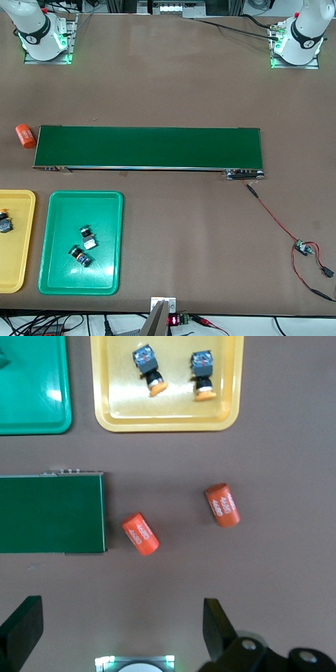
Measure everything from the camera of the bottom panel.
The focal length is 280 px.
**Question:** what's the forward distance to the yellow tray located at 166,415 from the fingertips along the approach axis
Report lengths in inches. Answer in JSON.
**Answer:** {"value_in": 15.4}

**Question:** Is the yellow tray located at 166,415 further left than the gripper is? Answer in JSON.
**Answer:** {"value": false}

